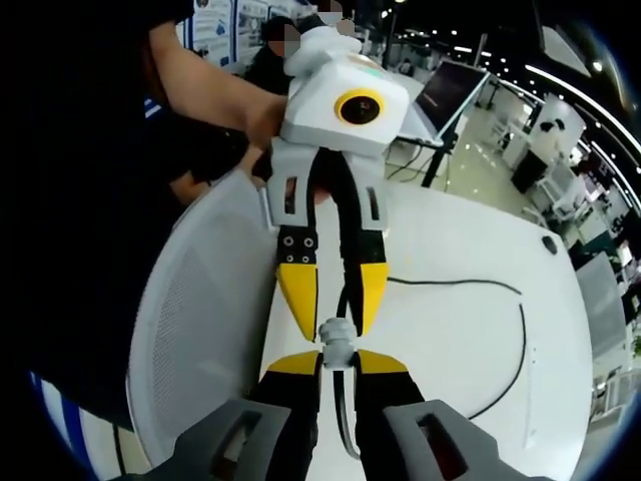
Input: Which of the spot at pixel (x=415, y=219) and the spot at pixel (x=345, y=325) is the camera farther from? Format: JSON
Output: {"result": "spot at pixel (x=415, y=219)"}
Input: Which of the spot at pixel (x=296, y=308) and the spot at pixel (x=434, y=322) is the camera farther from? Format: JSON
Output: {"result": "spot at pixel (x=434, y=322)"}
Input: Which of the spot at pixel (x=474, y=185) and the spot at pixel (x=218, y=362) is the camera farther from? Format: JSON
Output: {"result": "spot at pixel (x=474, y=185)"}
Input: What's the distance from my viewpoint to the spot at pixel (x=163, y=317), in cm? Format: JSON
Output: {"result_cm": 18.6}
Input: What is the distance between the spot at pixel (x=218, y=362) and the spot at pixel (x=474, y=185), measured point to point, in cm? Format: JSON
Output: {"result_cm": 279.8}
Input: The spot at pixel (x=296, y=308) from the spot at pixel (x=434, y=322), distance, in cm? Format: JSON
Output: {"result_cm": 31.6}
